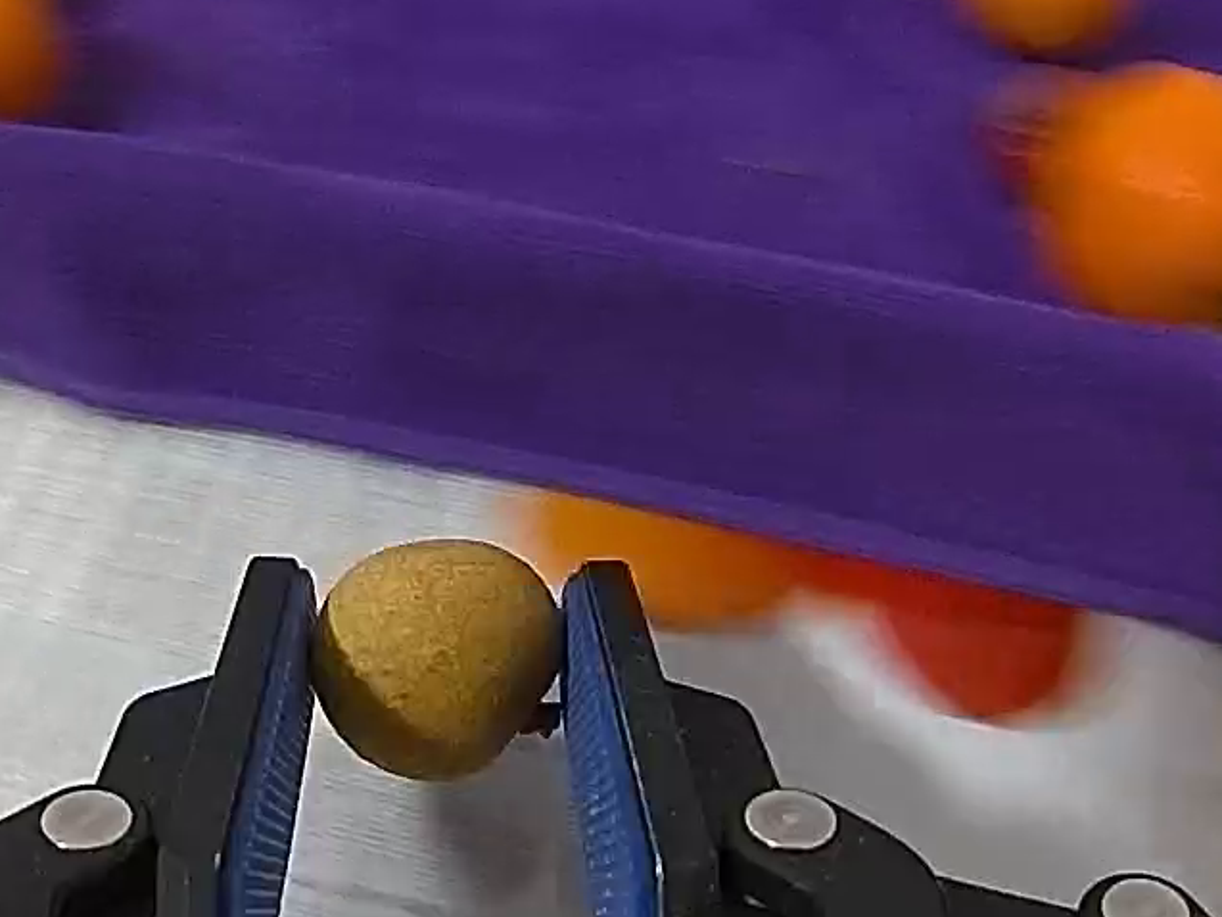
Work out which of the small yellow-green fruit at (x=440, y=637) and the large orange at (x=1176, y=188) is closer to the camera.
the small yellow-green fruit
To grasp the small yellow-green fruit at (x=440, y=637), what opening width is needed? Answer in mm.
about 25mm
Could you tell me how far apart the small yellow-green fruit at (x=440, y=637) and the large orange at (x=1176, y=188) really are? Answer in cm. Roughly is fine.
about 11cm
